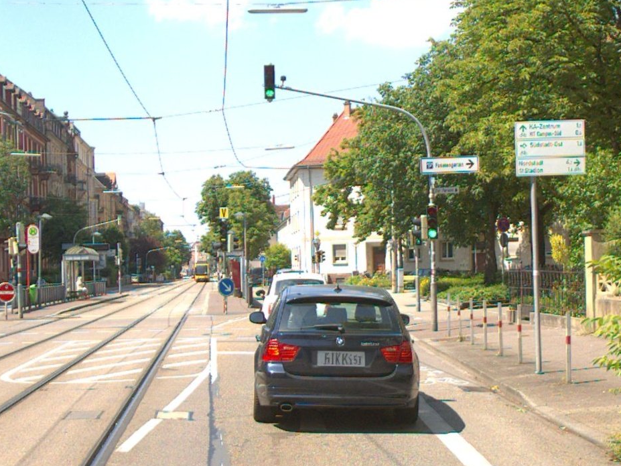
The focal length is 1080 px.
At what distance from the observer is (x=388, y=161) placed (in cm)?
4766

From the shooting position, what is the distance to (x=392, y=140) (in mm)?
49114

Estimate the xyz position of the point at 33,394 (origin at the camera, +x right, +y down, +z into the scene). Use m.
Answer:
(-3.70, 2.06, 14.38)

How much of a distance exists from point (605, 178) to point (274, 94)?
8.80 metres

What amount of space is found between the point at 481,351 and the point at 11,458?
12070mm

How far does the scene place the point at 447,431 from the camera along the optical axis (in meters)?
11.1

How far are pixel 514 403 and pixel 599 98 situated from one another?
22.7m

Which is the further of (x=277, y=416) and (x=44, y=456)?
(x=277, y=416)

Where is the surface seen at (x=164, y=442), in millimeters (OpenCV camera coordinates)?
(-1339, 1833, 9859)

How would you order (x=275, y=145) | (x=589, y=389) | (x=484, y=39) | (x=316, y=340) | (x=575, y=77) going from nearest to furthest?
1. (x=316, y=340)
2. (x=589, y=389)
3. (x=484, y=39)
4. (x=575, y=77)
5. (x=275, y=145)

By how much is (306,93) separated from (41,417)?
17094mm

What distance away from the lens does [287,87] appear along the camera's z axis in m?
27.7

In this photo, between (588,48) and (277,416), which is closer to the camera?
(277,416)

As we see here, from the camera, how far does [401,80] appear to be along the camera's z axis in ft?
150

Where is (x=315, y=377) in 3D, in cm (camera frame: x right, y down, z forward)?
(5, 133, 1043)

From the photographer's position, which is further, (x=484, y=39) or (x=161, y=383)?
(x=484, y=39)

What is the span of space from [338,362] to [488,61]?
26.9 m

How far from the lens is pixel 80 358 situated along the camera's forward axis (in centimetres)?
2003

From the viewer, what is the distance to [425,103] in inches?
1764

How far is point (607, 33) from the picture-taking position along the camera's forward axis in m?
32.8

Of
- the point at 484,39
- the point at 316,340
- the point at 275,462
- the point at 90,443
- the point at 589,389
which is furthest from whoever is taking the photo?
the point at 484,39

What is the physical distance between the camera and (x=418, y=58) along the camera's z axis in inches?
1838

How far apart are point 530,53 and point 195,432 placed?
95.4 feet
